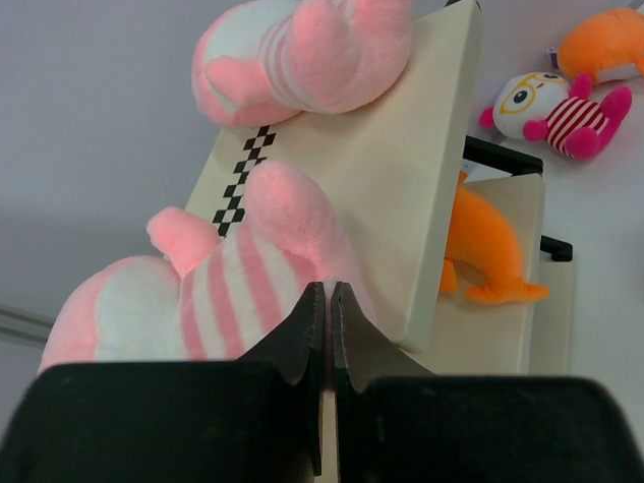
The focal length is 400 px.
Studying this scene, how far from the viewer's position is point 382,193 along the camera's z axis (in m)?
0.226

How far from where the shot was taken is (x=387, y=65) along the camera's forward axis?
0.795 feet

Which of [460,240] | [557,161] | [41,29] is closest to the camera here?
[460,240]

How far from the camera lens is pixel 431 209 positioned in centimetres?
20.1

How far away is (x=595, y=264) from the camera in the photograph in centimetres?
53.2

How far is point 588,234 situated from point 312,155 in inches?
18.56

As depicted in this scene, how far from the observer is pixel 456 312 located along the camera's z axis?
1.240ft

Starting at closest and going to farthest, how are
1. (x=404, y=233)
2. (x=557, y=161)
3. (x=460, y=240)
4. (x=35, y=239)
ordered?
1. (x=404, y=233)
2. (x=460, y=240)
3. (x=35, y=239)
4. (x=557, y=161)

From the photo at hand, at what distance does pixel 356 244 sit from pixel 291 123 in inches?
5.96

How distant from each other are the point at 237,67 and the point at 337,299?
19.6 centimetres

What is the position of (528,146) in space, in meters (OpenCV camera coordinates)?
(0.355, -0.163, 0.675)

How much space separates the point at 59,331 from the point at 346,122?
0.210 meters

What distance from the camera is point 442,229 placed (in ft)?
0.675

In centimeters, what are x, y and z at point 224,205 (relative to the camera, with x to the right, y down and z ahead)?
(-8.0, -2.9, 32.8)

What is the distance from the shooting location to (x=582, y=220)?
1.865 feet

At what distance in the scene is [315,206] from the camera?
16.7 cm

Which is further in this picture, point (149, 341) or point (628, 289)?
point (628, 289)

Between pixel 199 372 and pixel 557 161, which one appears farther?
pixel 557 161

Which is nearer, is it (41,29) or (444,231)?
(444,231)

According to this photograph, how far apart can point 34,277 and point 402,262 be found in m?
0.523

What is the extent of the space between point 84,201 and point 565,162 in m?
0.700

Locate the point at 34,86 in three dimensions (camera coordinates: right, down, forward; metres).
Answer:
(-0.301, -0.162, 0.414)

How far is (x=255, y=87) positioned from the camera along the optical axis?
0.852 ft
